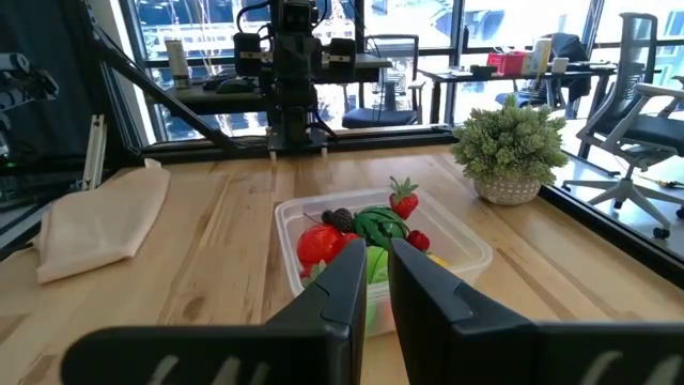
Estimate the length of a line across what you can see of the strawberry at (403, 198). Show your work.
Physical size ~ 3.1 cm
Edges: (390, 198), (417, 198)
Size in the image = 417 - 390 = 27 px
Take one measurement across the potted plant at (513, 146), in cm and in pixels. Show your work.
Physical size ~ 13.1 cm
Edges: (484, 110), (542, 183)
Size in the image = sqrt((542 - 484)**2 + (183 - 110)**2) = 93 px
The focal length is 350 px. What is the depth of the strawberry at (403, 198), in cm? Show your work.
Depth = focal length * physical size / size in the image = 350 * 3.1 / 27 = 40.2 cm
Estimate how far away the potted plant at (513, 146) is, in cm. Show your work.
Depth = focal length * physical size / size in the image = 350 * 13.1 / 93 = 49.3 cm
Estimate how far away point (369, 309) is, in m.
0.277
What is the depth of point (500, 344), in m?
0.042
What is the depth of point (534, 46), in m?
2.357
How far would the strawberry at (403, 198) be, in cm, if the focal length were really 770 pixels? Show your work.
Depth = focal length * physical size / size in the image = 770 * 3.1 / 27 = 88.4 cm
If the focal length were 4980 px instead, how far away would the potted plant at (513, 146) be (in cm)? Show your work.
Depth = focal length * physical size / size in the image = 4980 * 13.1 / 93 = 701.5 cm
